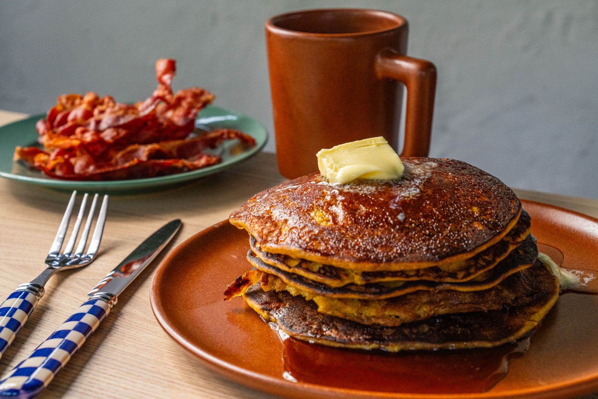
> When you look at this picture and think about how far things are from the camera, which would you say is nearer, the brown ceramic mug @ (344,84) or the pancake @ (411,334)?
The pancake is closer.
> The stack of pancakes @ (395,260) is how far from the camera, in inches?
14 inches, roughly.
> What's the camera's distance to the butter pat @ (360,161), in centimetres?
Its depth is about 39 centimetres.
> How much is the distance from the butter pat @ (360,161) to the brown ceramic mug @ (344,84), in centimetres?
Around 16 centimetres, point to point.
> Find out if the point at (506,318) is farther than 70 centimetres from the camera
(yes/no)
no
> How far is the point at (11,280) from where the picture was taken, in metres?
Around 0.44 metres.
